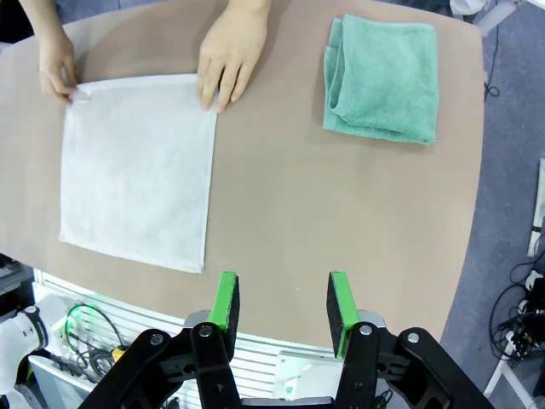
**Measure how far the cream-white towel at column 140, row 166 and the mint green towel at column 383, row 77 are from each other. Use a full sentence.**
The actual distance between the cream-white towel at column 140, row 166 and the mint green towel at column 383, row 77 is close to 17.0 inches.

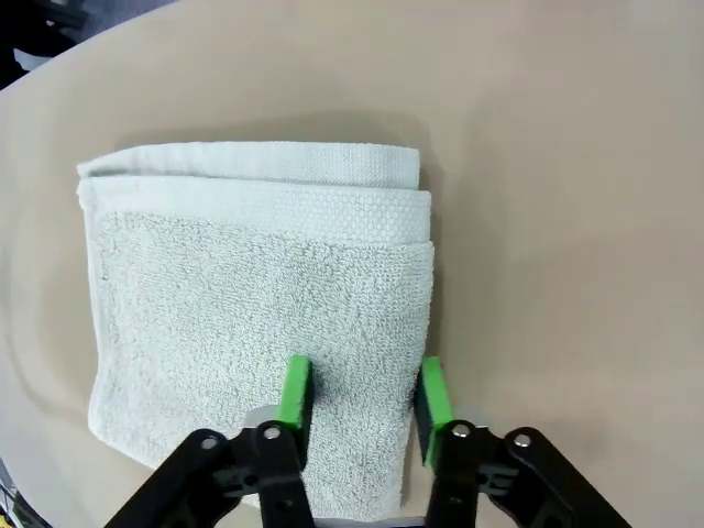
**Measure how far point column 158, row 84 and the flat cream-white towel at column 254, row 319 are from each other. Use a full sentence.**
The actual distance between point column 158, row 84 and the flat cream-white towel at column 254, row 319 is close to 5.3 inches.

